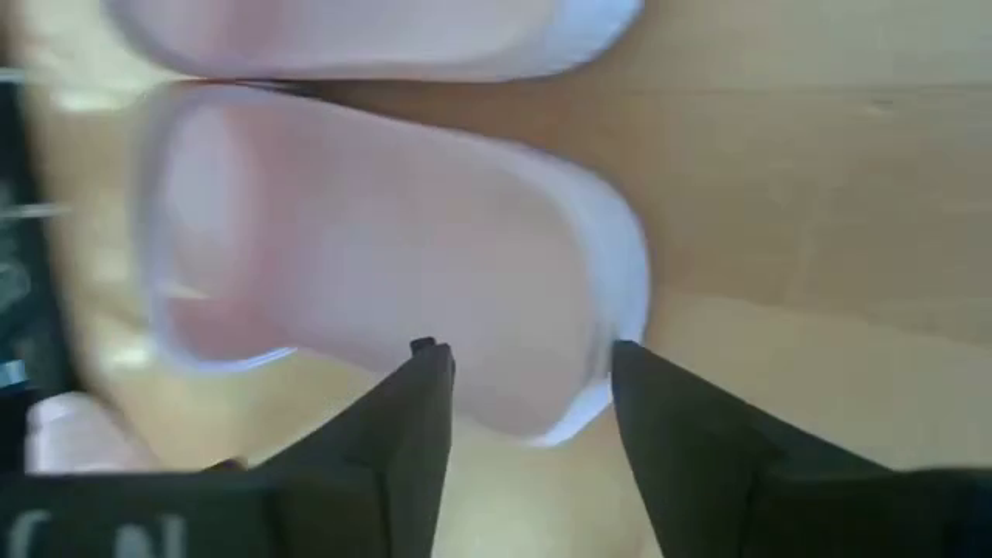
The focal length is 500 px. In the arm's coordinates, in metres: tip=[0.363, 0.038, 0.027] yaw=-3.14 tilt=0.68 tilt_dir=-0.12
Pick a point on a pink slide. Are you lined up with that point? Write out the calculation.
Pink slide: at (357, 231)
Where the gripper would land, going straight down: (617, 316)
Offset right in the picture ≈ -0.083 m
Offset up in the picture ≈ 0.016 m
Picture right, in the arm's axes = (cos(yaw), sin(yaw)) = (cos(-3.14), sin(-3.14)) = (-1.000, -0.002)
Picture up, in the arm's axes = (-sin(yaw), cos(yaw)) = (0.002, -1.000)
Move = offset right · picture right + offset up · picture up = -0.083 · (-1.000, -0.002) + 0.016 · (0.002, -1.000) = (0.083, -0.016) m
Target = tip + move = (0.363, 0.038) + (0.083, -0.016) = (0.446, 0.022) m
Length of the move = √(0.083² + (-0.016)²) = 0.085 m
Lined up (within 0.02 m)? 0.085 ≥ 0.02, so no
